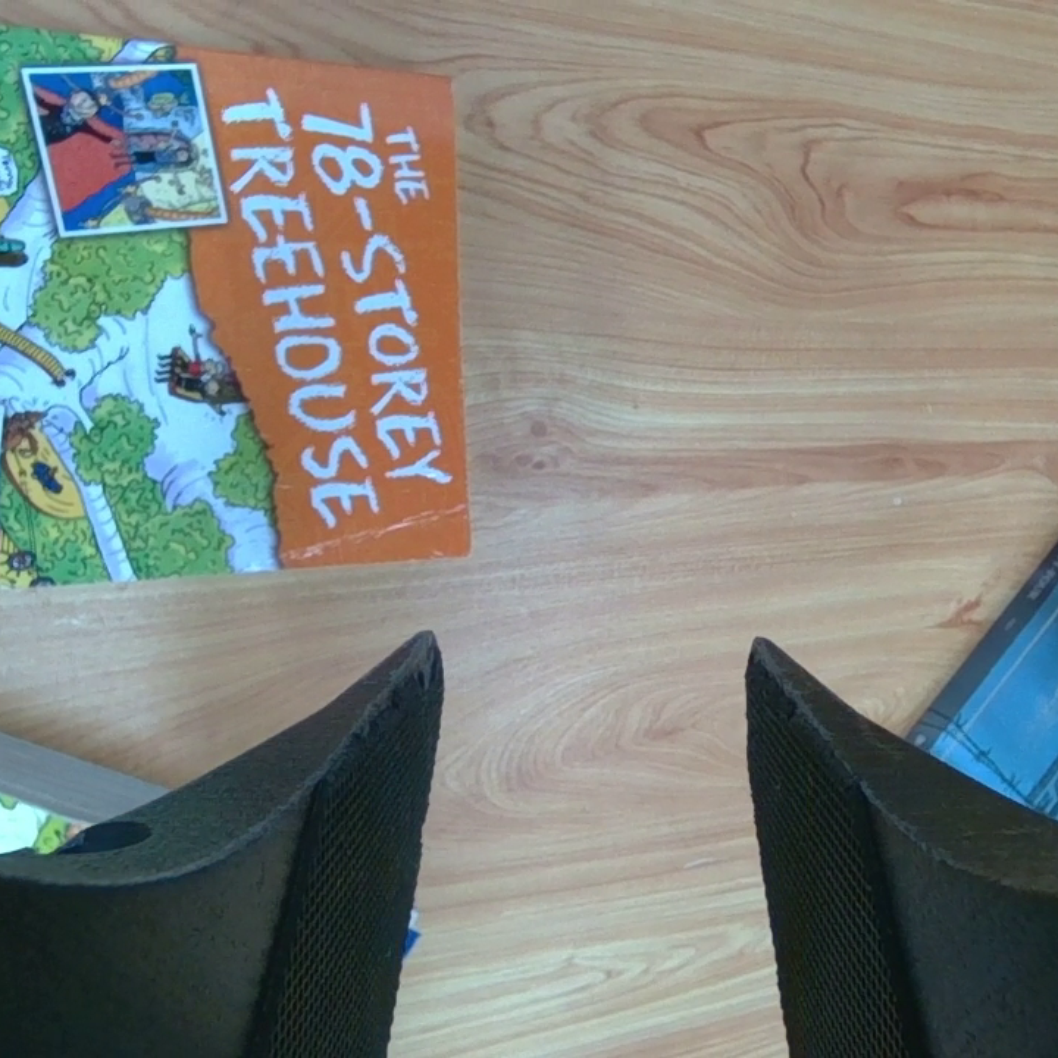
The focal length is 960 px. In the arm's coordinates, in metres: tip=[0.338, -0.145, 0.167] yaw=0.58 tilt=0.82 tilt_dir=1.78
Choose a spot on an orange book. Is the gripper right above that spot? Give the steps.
Orange book: pixel (50, 262)
Spot straight below the gripper: (430, 553)
Error right in the picture ≈ -0.090 m
Error up in the picture ≈ 0.072 m
Picture right, in the arm's axes = (cos(yaw), sin(yaw)) = (cos(0.58), sin(0.58)) = (0.836, 0.548)
Picture up, in the arm's axes = (-sin(yaw), cos(yaw)) = (-0.548, 0.836)
Move = error right × picture right + error up × picture up = -0.090 × (0.836, 0.548) + 0.072 × (-0.548, 0.836) = (-0.115, 0.011) m
New position = tip + move = (0.338, -0.145) + (-0.115, 0.011) = (0.223, -0.134) m
Distance to move = √((-0.115)² + 0.011²) = 0.116 m
Lined up (within 0.02 m)? 0.116 ≥ 0.02, so no
